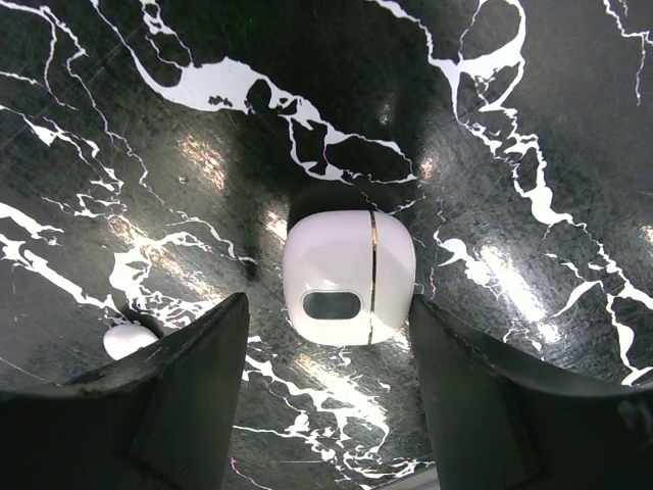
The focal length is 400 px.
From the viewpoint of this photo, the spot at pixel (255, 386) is 20 cm away.
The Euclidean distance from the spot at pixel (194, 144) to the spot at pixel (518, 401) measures 11 cm.
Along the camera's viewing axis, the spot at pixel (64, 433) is 5 cm out.
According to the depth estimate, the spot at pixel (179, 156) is 13 cm from the camera.
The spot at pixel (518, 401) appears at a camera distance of 6 cm.
